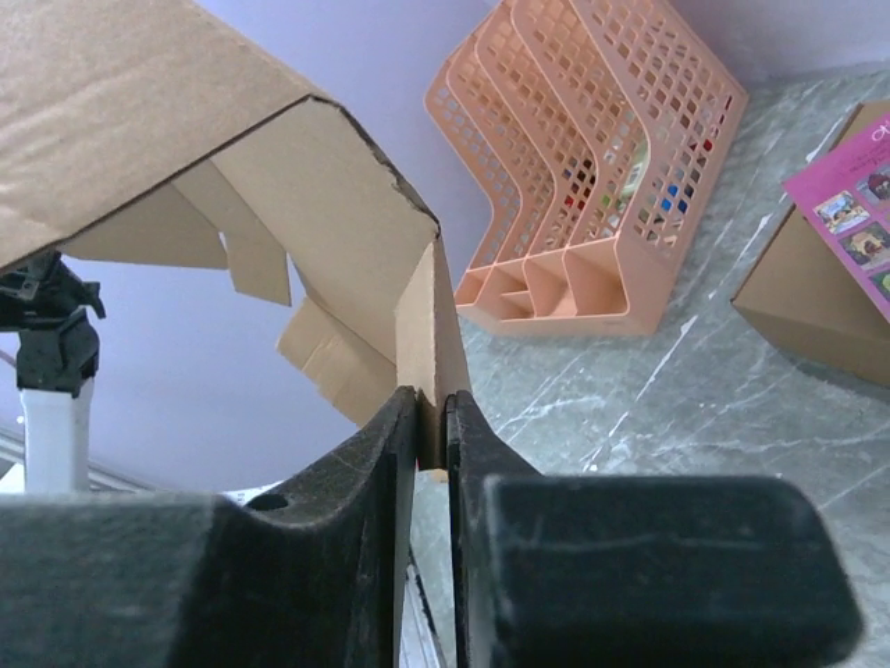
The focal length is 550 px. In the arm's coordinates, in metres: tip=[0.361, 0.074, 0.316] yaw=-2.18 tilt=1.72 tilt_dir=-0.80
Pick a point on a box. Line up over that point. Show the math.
Box: pixel (798, 295)
Where the gripper would land: (444, 391)
Gap right in the picture ~ 0.072 m
Gap up in the picture ~ 0.200 m
Picture right, in the arm's axes = (cos(yaw), sin(yaw)) = (cos(-2.18), sin(-2.18)) = (-0.572, -0.820)
Picture up, in the arm's axes = (-sin(yaw), cos(yaw)) = (0.820, -0.572)
Move = gap right * picture right + gap up * picture up = 0.072 * (-0.572, -0.820) + 0.200 * (0.820, -0.572) = (0.123, -0.173) m
New position = tip + move = (0.361, 0.074) + (0.123, -0.173) = (0.484, -0.099) m
Distance to move = sqrt(0.123**2 + (-0.173)**2) = 0.212 m
Lined up before moving (within 0.02 m)? 0.212 >= 0.02, so no
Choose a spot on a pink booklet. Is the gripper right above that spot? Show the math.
Pink booklet: pixel (842, 194)
Where the gripper would land: (444, 391)
Gap right in the picture ~ 0.130 m
Gap up in the picture ~ 0.207 m
Picture right, in the arm's axes = (cos(yaw), sin(yaw)) = (cos(-2.18), sin(-2.18)) = (-0.572, -0.820)
Picture up, in the arm's axes = (-sin(yaw), cos(yaw)) = (0.820, -0.572)
Move = gap right * picture right + gap up * picture up = 0.130 * (-0.572, -0.820) + 0.207 * (0.820, -0.572) = (0.095, -0.225) m
New position = tip + move = (0.361, 0.074) + (0.095, -0.225) = (0.456, -0.151) m
Distance to move = sqrt(0.095**2 + (-0.225)**2) = 0.244 m
Lined up (within 0.02 m)? 0.244 >= 0.02, so no
